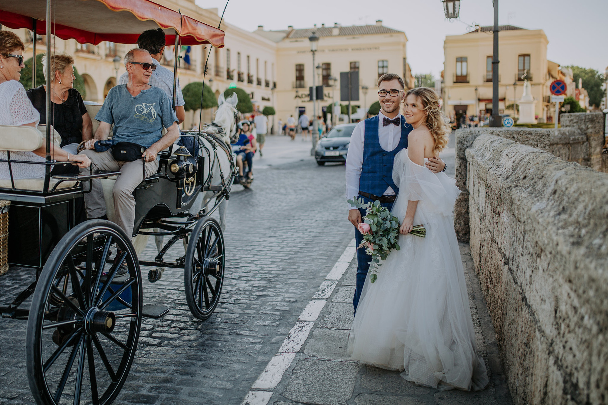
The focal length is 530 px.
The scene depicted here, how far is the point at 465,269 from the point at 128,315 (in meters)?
3.75

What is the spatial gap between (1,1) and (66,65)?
0.66 m

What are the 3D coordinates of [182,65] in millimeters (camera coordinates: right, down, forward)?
(-9624, -10799, 42031)

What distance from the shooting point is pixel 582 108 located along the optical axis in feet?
129

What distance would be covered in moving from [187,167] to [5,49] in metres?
1.52

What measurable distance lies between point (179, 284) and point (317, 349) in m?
2.18

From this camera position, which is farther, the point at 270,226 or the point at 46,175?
the point at 270,226

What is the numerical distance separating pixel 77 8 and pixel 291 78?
62.9 meters

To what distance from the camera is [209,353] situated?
149 inches

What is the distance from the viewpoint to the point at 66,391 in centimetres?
325

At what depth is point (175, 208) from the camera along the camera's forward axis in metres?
4.35

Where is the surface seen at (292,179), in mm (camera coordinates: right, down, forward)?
(-337, -668, 15359)

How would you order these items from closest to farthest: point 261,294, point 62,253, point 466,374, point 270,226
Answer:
point 62,253
point 466,374
point 261,294
point 270,226

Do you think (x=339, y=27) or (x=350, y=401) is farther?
(x=339, y=27)

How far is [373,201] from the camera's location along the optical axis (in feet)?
12.3

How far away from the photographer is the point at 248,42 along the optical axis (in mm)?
55375

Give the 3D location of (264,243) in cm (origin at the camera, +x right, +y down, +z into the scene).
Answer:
(-54, 57, 742)

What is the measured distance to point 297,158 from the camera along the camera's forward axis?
75.7ft

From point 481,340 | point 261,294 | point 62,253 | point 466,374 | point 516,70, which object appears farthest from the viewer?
point 516,70

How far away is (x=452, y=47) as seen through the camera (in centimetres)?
6144

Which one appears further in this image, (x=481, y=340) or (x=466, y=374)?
(x=481, y=340)

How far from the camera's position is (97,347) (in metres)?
2.99

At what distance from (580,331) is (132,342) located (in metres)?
2.50
